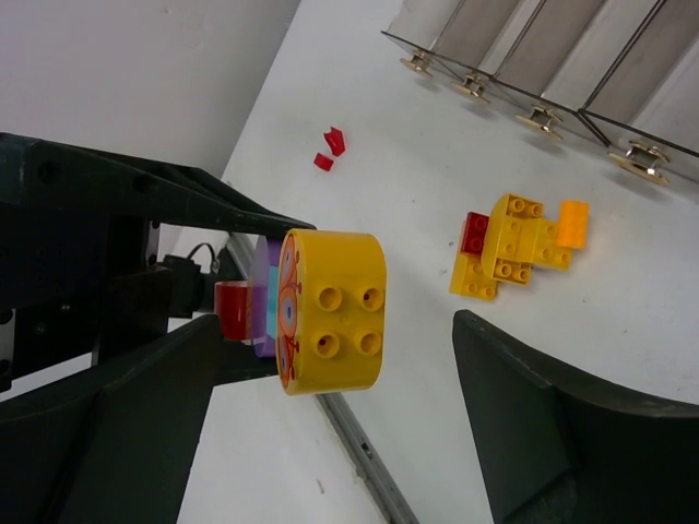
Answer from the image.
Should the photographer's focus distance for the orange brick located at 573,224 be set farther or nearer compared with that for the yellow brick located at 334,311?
farther
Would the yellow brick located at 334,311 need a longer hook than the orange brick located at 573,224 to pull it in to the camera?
no
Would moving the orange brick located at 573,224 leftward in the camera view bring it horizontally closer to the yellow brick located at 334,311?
yes
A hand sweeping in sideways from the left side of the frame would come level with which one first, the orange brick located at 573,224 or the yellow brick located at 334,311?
the yellow brick
